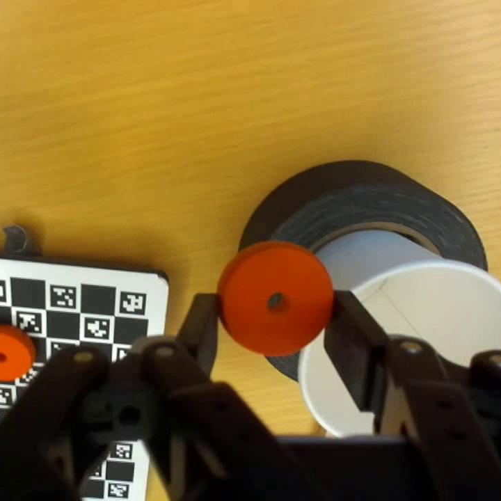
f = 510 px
Tell me: the pierced orange disc at (274, 287) or the white cup at (435, 300), which is nearer the camera? Answer in a sentence.
Depth-wise, of the pierced orange disc at (274, 287) and the white cup at (435, 300), the nearer is the pierced orange disc.
Ignore everything else; how wide is the pierced orange disc at (274, 287)? Roughly is fine. Answer in a sentence.
From the image, the width of the pierced orange disc at (274, 287) is estimated at 37 mm.
